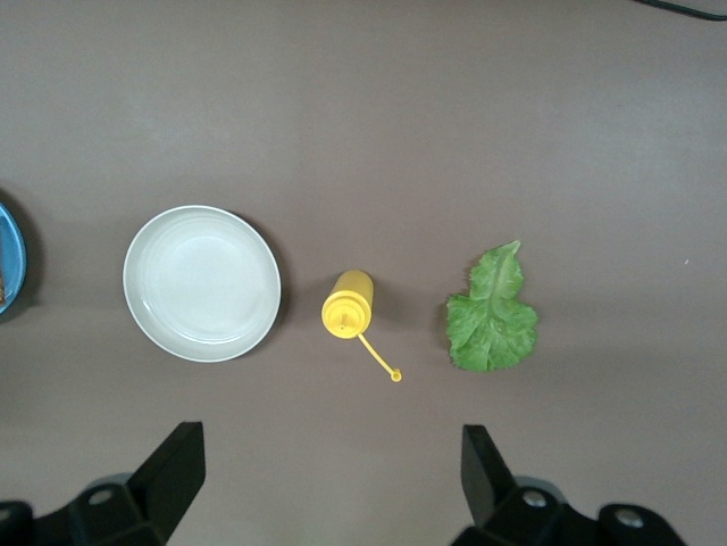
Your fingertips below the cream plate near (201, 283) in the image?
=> yes
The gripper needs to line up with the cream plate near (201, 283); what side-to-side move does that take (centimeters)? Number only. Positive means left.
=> 19.6
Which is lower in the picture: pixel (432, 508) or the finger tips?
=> pixel (432, 508)
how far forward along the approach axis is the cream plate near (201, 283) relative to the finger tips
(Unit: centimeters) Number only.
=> 40.3
